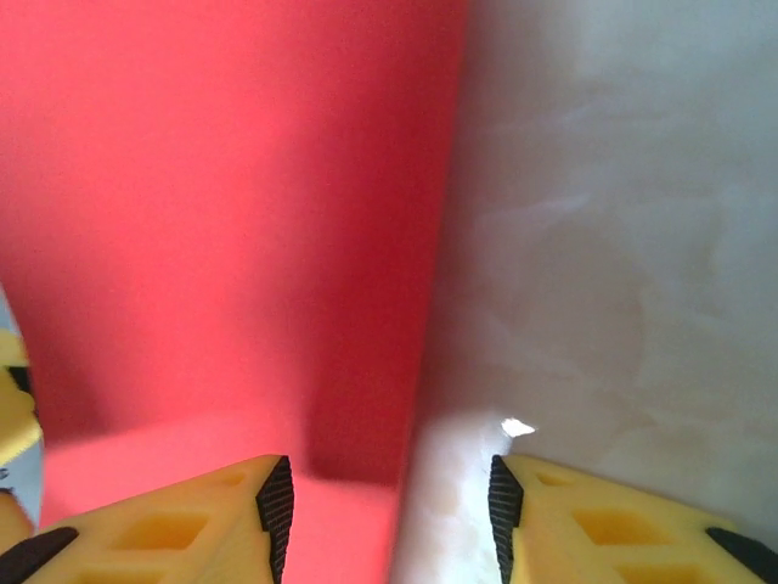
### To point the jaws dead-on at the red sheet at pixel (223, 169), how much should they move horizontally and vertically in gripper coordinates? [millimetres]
Left by 37 mm and up by 52 mm

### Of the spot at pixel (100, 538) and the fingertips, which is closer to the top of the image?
The fingertips

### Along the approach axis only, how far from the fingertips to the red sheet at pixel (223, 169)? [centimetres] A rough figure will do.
4 cm

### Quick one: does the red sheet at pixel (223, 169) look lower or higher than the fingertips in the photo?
Higher

